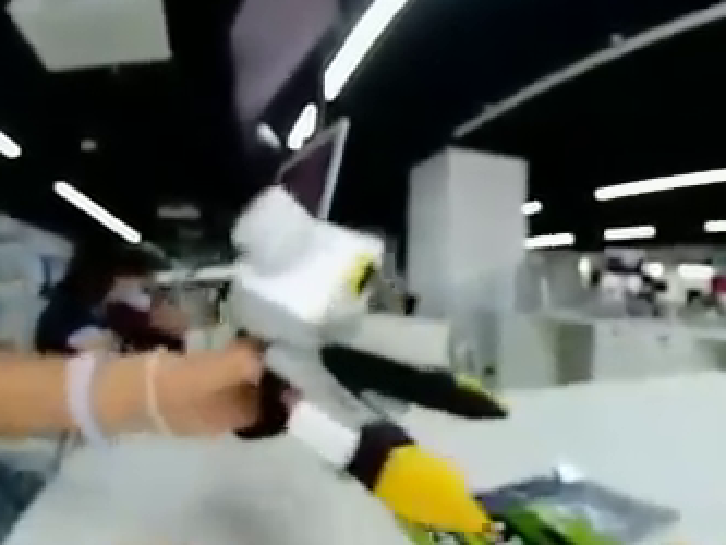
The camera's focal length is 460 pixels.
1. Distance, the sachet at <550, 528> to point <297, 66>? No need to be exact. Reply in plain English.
Between the sachet at <550, 528> and point <297, 66>, the distance is 0.76 meters.
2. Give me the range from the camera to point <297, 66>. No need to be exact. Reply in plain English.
Point <297, 66> is at a depth of 0.74 meters.
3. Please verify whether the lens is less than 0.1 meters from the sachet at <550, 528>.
nope
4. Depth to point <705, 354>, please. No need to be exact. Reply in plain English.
From the viewpoint of this photo, point <705, 354> is 2.12 meters away.
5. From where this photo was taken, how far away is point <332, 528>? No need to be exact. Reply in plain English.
In camera coordinates, point <332, 528> has a depth of 0.25 meters.
